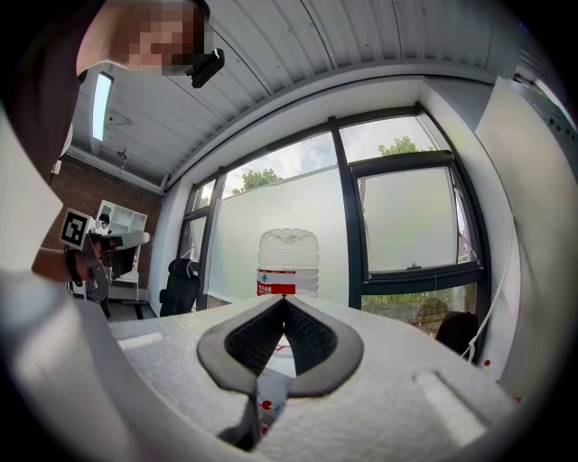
Is the spot at (262,164) nearer to the camera than the spot at (368,256), or the other way round?
A. the spot at (262,164) B. the spot at (368,256)
Answer:
B
distance camera the spot at (182,262)
A. 214.8 centimetres B. 104.4 centimetres C. 50.7 centimetres D. 24.7 centimetres
Answer:
B
How far away does the spot at (349,124) sit from the point where this was shot?
A. 181.5 centimetres B. 108.4 centimetres C. 303.6 centimetres
Answer:
B
Depth estimate for the spot at (306,167), please.
A. 271.0 centimetres B. 594.7 centimetres C. 123.5 centimetres
Answer:
C
